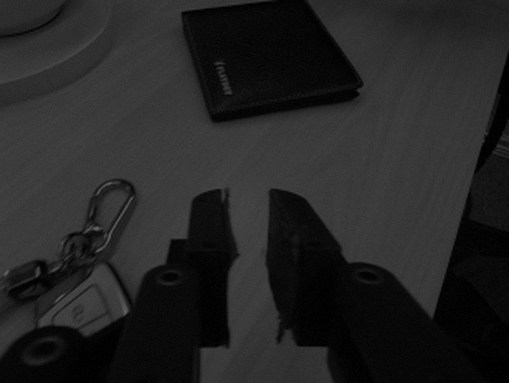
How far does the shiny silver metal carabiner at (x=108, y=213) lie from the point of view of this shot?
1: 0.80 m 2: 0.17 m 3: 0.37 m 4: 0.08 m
2

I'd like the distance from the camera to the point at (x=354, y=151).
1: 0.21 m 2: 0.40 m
1

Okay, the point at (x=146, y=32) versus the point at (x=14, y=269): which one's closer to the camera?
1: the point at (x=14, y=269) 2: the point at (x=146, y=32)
1

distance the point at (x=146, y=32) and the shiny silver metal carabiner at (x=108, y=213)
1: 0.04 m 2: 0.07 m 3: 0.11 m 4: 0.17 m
4

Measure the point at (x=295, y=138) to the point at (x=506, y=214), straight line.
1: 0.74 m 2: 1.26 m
2

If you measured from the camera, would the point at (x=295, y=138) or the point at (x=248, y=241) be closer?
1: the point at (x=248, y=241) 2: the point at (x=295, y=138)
1

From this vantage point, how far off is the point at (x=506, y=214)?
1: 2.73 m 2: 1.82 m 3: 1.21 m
3

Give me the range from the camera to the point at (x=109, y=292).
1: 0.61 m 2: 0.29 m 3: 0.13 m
3

